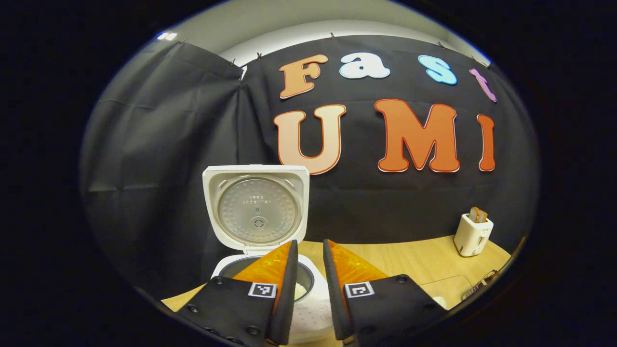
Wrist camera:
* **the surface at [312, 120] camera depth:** 0.636 m
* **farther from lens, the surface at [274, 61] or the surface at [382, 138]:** The surface at [274, 61]
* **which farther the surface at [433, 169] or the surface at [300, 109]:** The surface at [300, 109]
